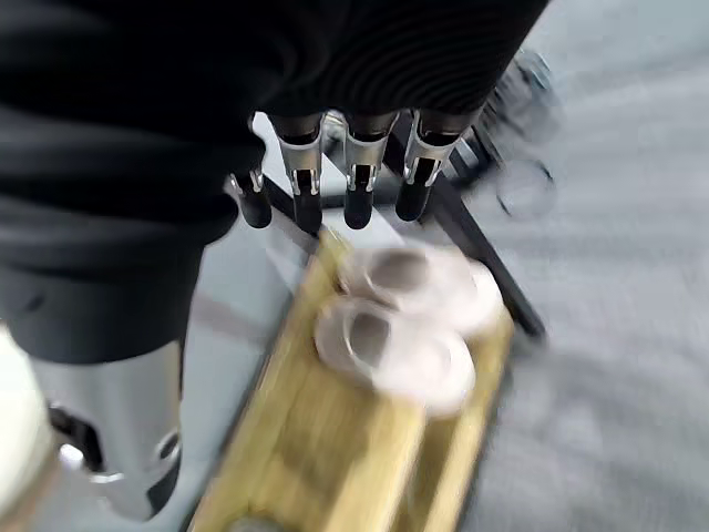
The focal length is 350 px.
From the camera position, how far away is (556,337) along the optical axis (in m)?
0.669

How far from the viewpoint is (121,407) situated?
65mm

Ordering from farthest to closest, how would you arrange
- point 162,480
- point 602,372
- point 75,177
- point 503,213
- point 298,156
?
point 503,213
point 602,372
point 298,156
point 162,480
point 75,177

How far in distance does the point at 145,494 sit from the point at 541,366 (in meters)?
0.723

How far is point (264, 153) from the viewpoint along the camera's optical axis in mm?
66

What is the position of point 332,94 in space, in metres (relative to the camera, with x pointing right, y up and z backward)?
(-0.001, 0.041, -0.076)

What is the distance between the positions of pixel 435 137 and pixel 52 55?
0.364ft

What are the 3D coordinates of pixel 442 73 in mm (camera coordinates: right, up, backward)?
(22, 43, -73)

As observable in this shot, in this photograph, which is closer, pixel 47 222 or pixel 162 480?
pixel 47 222

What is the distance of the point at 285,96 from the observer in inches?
2.97

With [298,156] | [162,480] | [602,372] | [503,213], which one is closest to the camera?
[162,480]

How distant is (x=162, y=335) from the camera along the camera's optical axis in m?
0.063

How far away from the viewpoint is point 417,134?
128 mm

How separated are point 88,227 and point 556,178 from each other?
3.480 ft

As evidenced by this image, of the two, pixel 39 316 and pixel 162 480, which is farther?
pixel 162 480

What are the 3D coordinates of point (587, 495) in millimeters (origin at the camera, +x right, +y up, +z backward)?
(377, -321, -526)

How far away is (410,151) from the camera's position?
0.140 metres

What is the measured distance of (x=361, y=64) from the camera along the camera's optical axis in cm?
6.8

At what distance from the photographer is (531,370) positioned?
66.1cm

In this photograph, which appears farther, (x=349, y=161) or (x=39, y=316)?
(x=349, y=161)

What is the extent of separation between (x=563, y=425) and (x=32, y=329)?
0.721 metres
